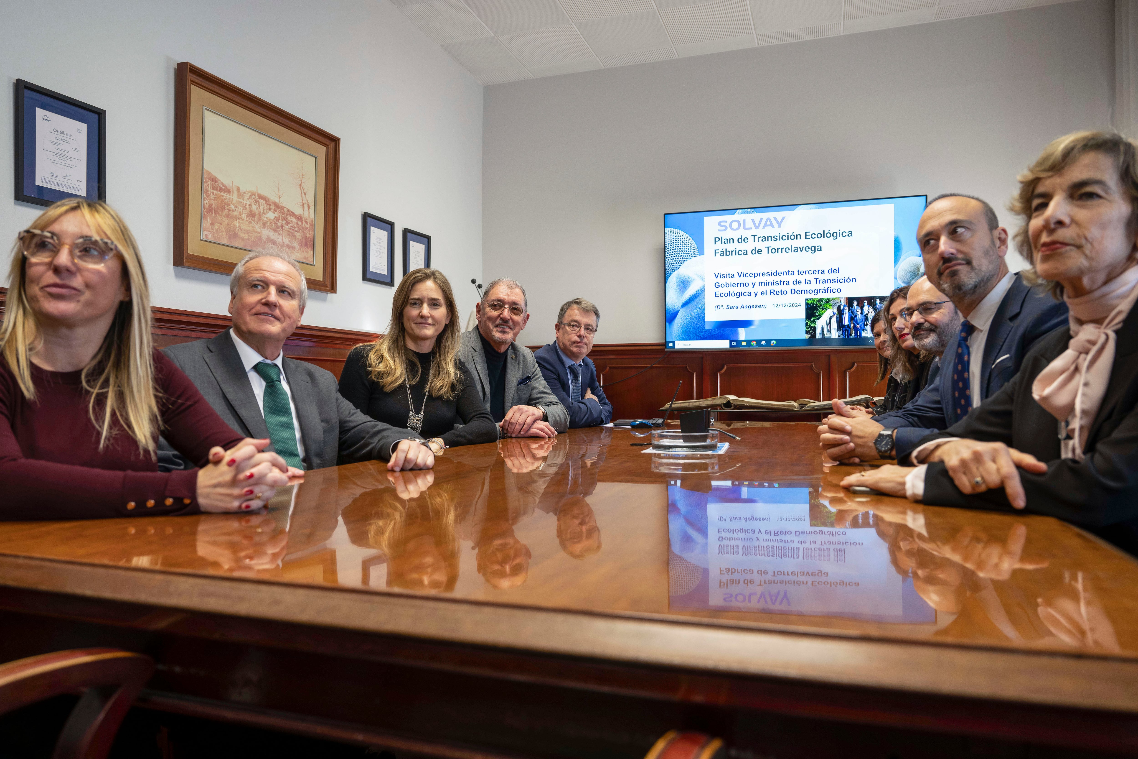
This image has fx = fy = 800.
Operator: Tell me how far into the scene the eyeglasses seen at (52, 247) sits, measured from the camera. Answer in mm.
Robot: approximately 1327 millimeters
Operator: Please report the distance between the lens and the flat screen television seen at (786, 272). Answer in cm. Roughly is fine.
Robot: approximately 468 centimeters
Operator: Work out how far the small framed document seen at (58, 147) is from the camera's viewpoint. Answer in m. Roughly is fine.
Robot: approximately 2.52 meters
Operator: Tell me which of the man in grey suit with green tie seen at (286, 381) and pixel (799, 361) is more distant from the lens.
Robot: pixel (799, 361)
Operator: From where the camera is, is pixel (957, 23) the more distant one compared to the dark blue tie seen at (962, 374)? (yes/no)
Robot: yes
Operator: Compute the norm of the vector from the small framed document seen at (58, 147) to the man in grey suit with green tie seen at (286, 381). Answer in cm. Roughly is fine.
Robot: approximately 124 centimeters
